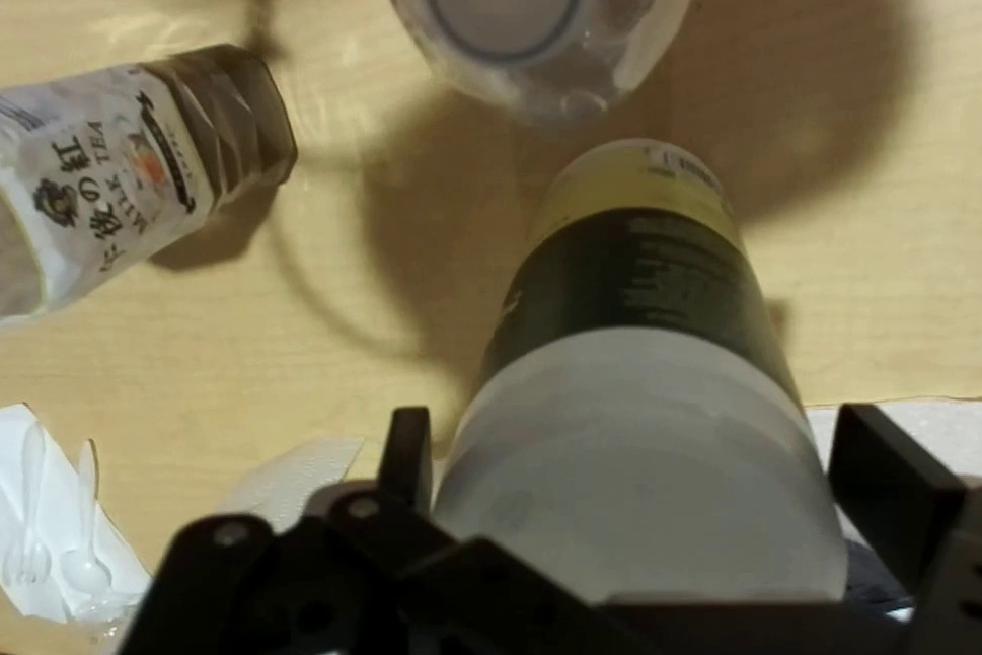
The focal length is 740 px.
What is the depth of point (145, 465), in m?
0.454
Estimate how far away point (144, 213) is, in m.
0.234
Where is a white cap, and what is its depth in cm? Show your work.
Pixel: (505, 28)
Endpoints: (442, 29), (574, 29)
Size in pixels = 574 − 442 = 132 px
Physical size ≈ 2.1 cm
Distance = focal length × physical size / size in pixels = 740 × 2.1 / 132 = 11.8 cm
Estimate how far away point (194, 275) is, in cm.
38.4
